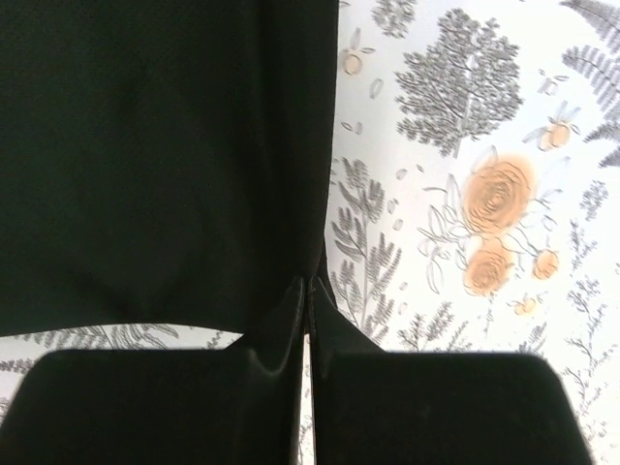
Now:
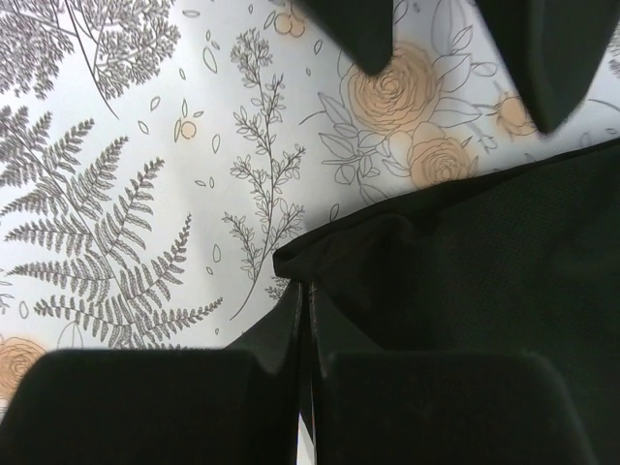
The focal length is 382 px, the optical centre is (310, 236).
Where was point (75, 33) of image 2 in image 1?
out of view
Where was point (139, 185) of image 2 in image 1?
out of view
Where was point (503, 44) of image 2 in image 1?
moved
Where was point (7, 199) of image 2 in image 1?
out of view
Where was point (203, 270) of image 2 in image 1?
out of view
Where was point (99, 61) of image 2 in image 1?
out of view
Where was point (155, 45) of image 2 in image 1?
out of view
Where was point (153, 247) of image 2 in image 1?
out of view
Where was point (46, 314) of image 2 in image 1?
out of view
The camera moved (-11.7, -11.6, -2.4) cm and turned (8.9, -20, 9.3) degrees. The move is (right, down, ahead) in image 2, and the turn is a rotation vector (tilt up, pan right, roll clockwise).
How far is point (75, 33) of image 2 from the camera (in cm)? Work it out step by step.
In image 1: out of view, so can't triangulate
Estimated depth ≈ 17.0 cm
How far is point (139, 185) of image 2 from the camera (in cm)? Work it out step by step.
In image 1: out of view, so can't triangulate
Estimated depth ≈ 18.0 cm
